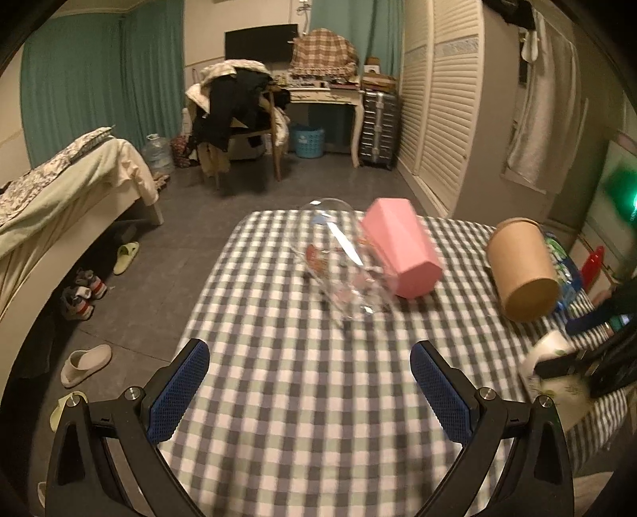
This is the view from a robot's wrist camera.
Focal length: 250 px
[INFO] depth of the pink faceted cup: 211 millimeters.
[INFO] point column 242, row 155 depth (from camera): 2041 millimeters.
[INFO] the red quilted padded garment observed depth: Not visible.
